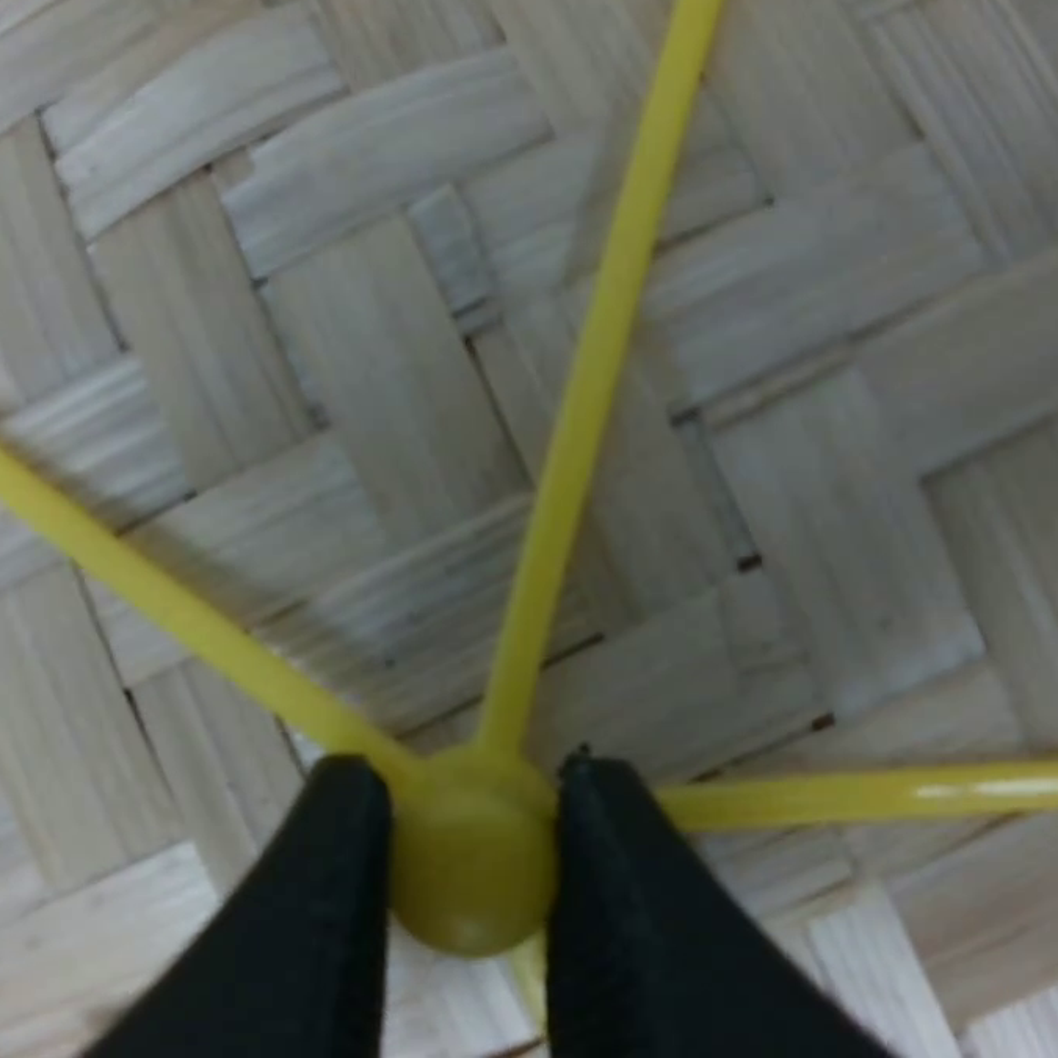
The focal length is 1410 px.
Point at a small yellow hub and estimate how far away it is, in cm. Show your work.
Position in the image: (474, 809)
Edge pixels: (473, 748), (473, 956)
Apparent size = 956 - 748 = 208 px
Actual size ~ 1.6 cm
Distance from the camera = focal length * actual size / apparent size = 1410 * 1.6 / 208 = 10.8 cm
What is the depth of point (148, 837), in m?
0.12
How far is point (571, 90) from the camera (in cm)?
12.0
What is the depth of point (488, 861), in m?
0.11
